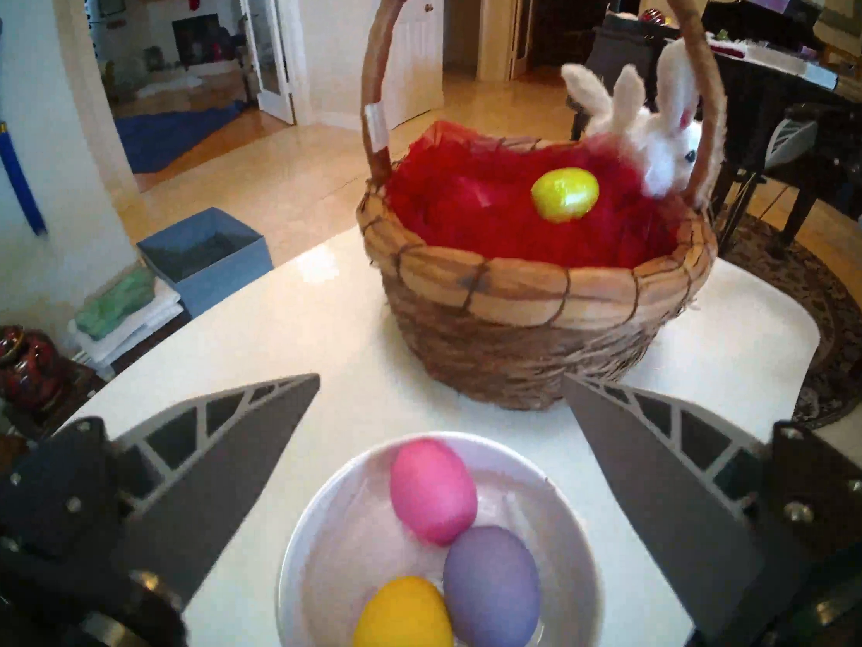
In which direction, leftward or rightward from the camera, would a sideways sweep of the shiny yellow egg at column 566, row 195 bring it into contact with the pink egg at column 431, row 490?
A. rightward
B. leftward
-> B
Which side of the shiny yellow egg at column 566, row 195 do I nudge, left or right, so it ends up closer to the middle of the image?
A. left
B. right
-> B
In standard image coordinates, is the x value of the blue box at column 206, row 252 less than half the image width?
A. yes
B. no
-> A
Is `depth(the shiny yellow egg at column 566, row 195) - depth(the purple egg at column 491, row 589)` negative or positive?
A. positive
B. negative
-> A
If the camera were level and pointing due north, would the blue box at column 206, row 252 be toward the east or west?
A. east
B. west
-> B
